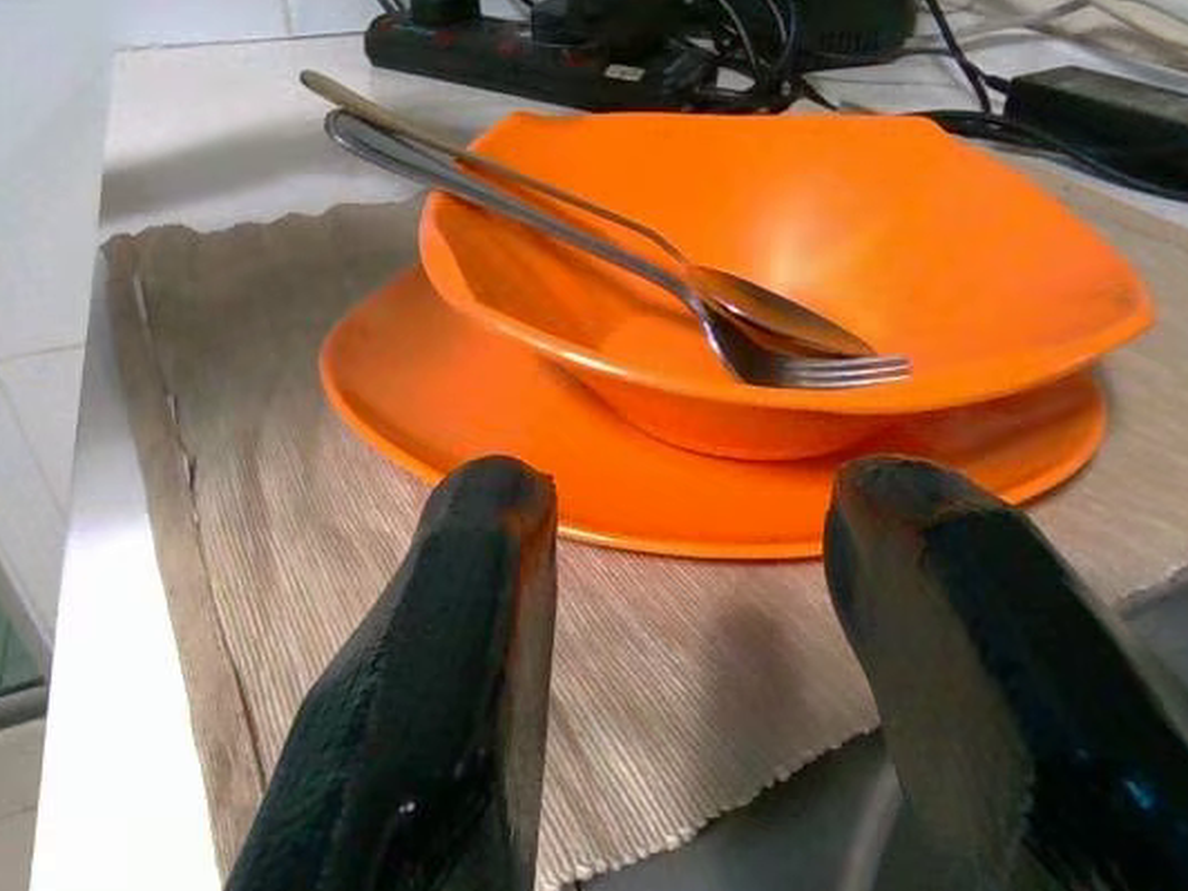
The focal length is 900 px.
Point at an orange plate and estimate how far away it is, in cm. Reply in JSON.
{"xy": [878, 222], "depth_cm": 31.1}
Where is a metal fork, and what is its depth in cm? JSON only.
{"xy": [764, 367], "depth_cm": 26.7}
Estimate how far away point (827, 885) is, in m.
0.158
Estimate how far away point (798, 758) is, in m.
0.168
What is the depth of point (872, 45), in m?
0.641
